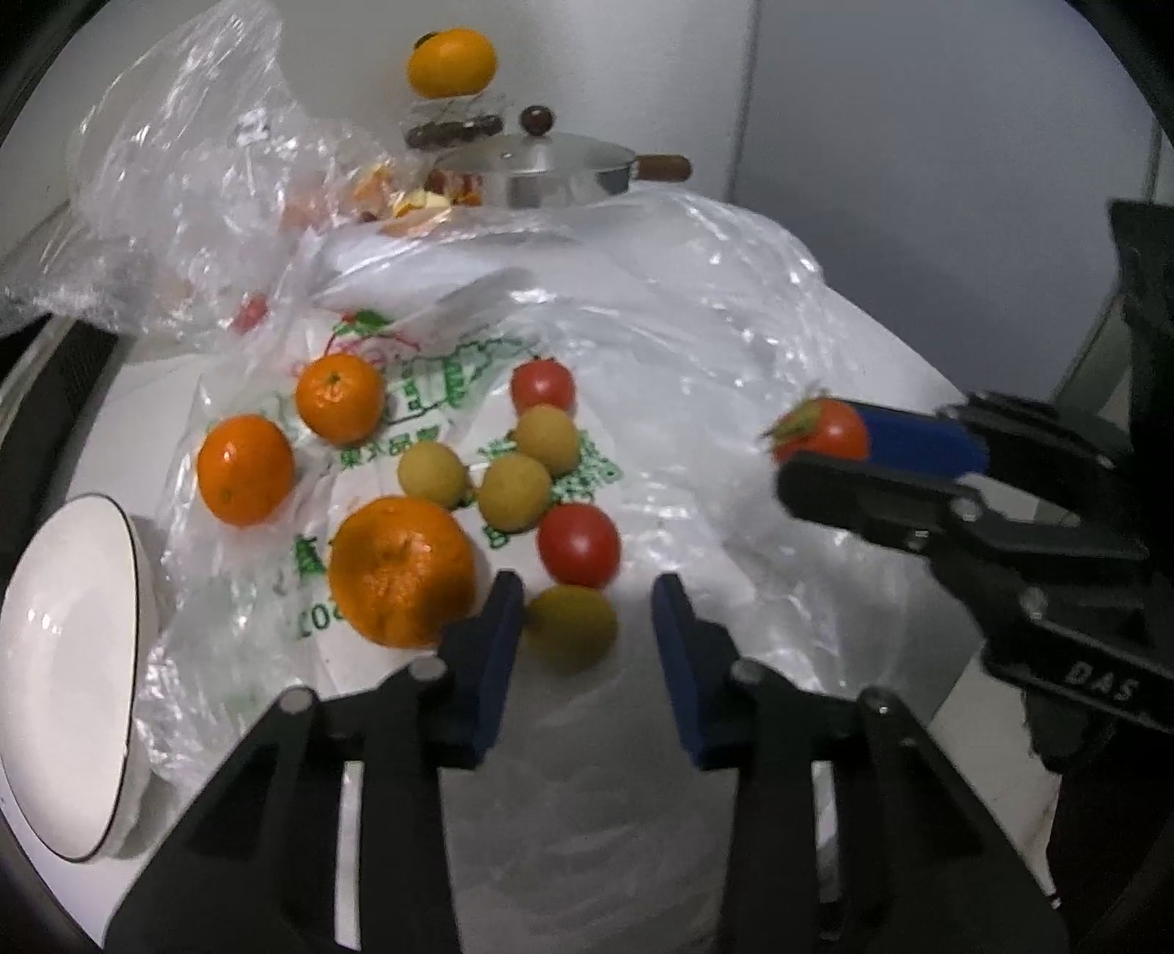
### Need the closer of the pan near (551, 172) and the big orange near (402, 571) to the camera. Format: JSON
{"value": "big orange"}

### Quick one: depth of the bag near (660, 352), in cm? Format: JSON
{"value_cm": 20.4}

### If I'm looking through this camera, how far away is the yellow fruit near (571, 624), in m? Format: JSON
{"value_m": 0.118}

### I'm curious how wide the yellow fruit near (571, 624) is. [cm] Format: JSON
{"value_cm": 2.5}

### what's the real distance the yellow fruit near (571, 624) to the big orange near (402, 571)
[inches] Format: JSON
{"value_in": 1.9}

